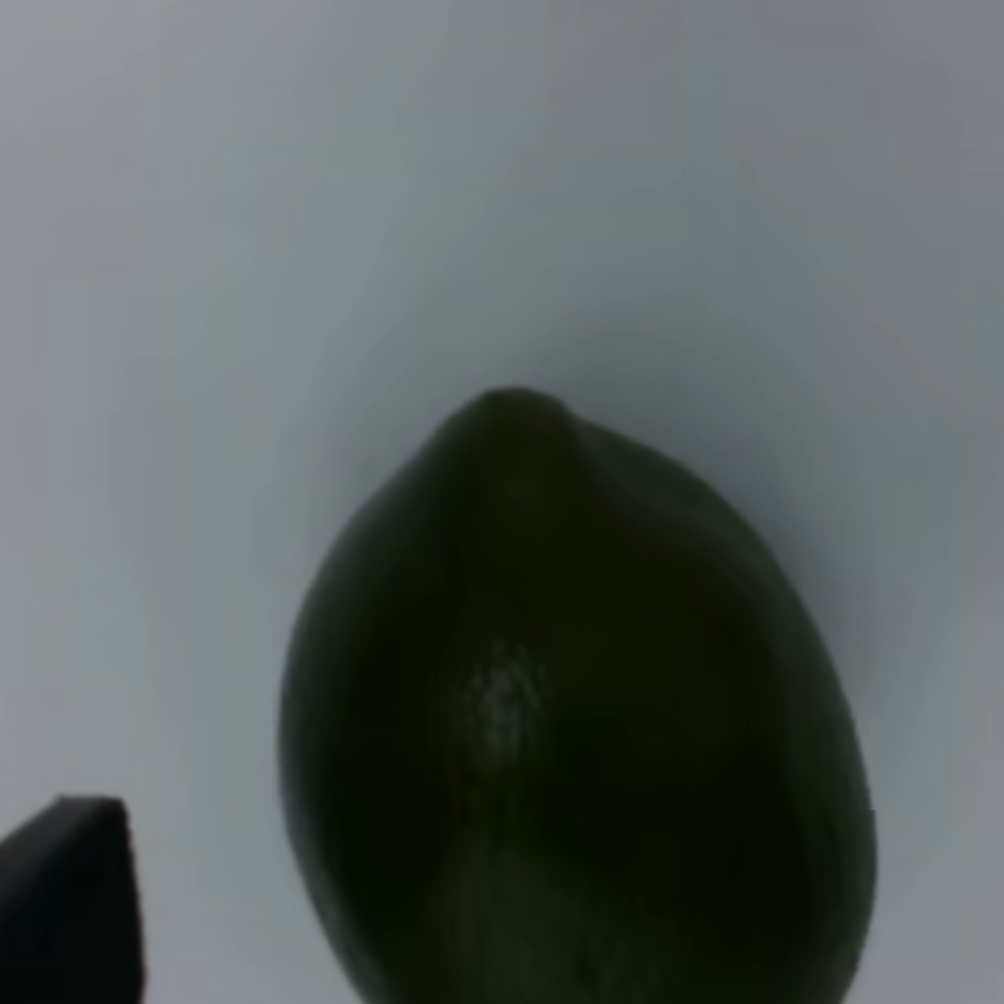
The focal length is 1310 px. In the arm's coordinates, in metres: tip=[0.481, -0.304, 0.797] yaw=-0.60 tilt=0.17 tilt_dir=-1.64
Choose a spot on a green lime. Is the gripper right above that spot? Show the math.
Green lime: pixel (569, 733)
Where the gripper would land: (579, 848)
Gap right in the picture: about 0.000 m
Gap up in the picture: about 0.011 m
Picture right, in the arm's axes = (cos(yaw), sin(yaw)) = (cos(-0.60), sin(-0.60)) = (0.825, -0.565)
Picture up, in the arm's axes = (-sin(yaw), cos(yaw)) = (0.565, 0.825)
Move = gap right * picture right + gap up * picture up = 0.000 * (0.825, -0.565) + 0.011 * (0.565, 0.825) = (0.006, 0.009) m
New position = tip + move = (0.481, -0.304) + (0.006, 0.009) = (0.487, -0.295) m
Distance to move = sqrt(0.006^2 + 0.009^2) = 0.011 m
Lined up (within 0.02 m)? 0.011 < 0.02, so yes
